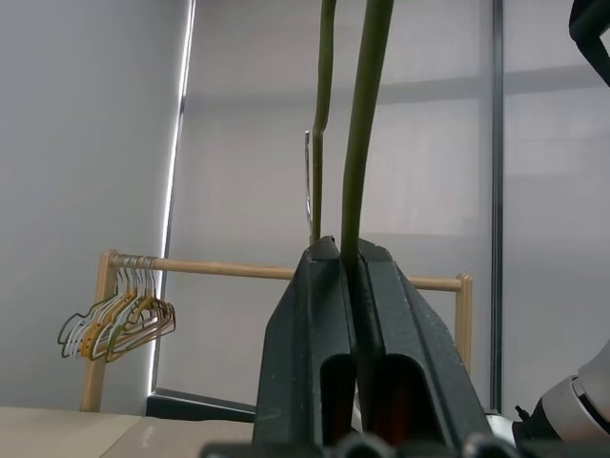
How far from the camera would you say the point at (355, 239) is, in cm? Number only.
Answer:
8.1
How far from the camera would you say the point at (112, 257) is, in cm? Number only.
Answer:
82.5
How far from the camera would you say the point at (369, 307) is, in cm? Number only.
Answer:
6.8
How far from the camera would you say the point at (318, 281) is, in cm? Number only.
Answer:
7.2
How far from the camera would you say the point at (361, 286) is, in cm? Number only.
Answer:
7.2
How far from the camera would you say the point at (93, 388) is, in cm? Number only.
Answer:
77.8
